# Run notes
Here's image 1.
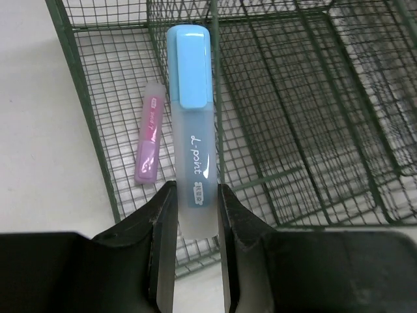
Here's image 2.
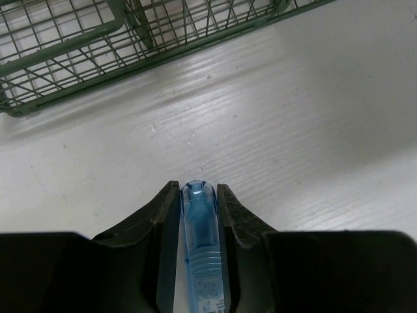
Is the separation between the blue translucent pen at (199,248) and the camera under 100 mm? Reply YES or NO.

NO.

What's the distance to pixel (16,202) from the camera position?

About 150 mm.

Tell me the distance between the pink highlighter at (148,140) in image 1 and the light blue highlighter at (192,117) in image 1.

About 153 mm.

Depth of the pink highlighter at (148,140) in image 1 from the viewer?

About 276 mm.

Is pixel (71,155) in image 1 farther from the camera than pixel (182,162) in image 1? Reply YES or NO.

YES.

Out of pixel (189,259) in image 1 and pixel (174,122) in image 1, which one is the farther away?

Pixel (189,259) in image 1.

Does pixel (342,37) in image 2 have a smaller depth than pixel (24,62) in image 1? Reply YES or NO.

YES.

